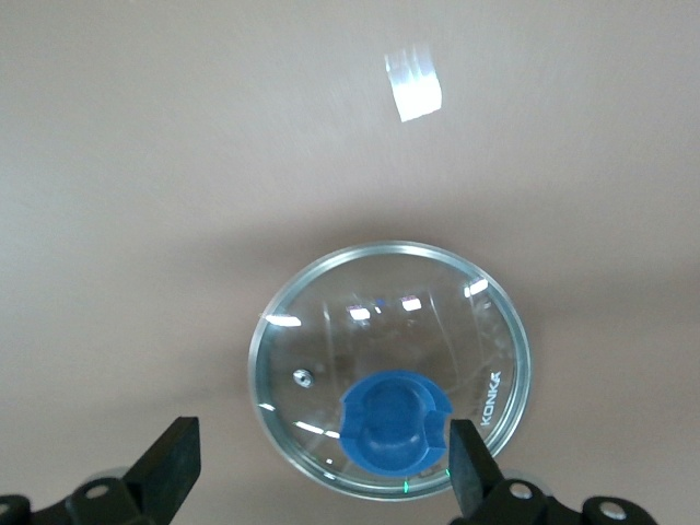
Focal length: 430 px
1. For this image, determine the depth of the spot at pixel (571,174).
It's 234 millimeters away.
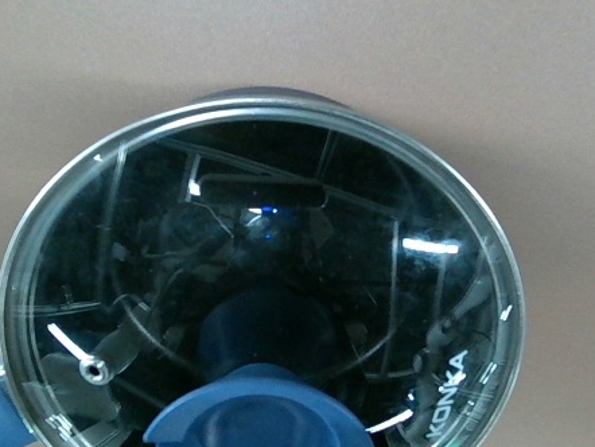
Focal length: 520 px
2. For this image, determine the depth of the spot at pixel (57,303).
It's 173 millimeters away.
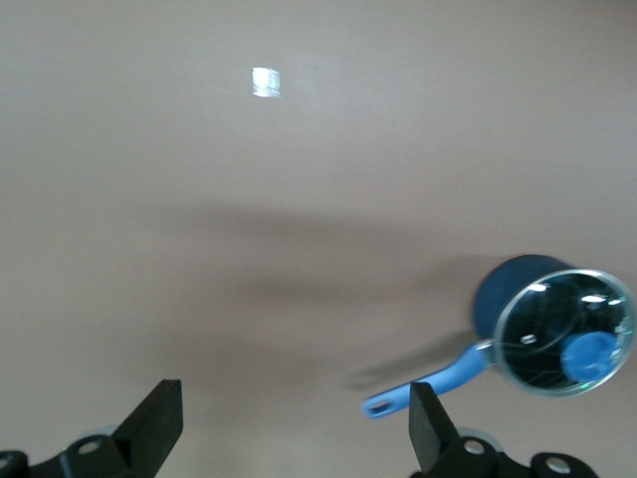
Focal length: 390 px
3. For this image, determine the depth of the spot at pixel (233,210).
It's 493 millimeters away.
